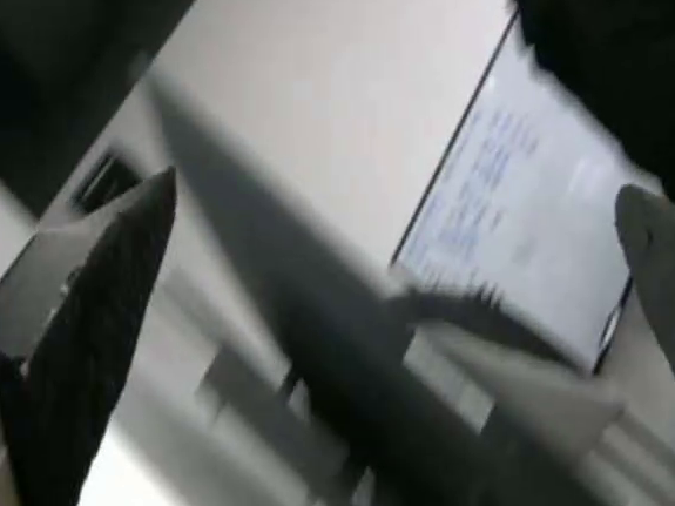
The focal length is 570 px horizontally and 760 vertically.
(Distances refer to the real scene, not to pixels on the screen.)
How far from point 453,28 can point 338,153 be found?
0.78 meters

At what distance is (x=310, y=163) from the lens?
290.3cm

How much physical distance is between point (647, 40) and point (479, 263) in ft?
5.45

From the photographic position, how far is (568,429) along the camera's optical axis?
159.4 cm

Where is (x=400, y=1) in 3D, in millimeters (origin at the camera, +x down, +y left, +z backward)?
(-1012, -341, -3013)

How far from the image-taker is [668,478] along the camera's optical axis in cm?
232.4

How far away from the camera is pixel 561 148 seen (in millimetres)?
2607

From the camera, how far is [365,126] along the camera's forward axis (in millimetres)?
2919

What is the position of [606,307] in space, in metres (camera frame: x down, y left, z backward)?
(0.172, -1.154, -2.444)

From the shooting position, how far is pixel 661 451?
2.35 metres

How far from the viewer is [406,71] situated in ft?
9.64

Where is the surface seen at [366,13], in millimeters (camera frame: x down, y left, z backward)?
(-966, -159, -3025)

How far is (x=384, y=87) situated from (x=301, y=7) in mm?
575

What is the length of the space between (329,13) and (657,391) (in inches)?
81.82

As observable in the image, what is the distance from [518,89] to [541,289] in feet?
2.40

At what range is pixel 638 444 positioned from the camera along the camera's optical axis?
2.37 metres

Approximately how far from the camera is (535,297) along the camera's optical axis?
2504mm

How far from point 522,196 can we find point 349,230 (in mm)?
828
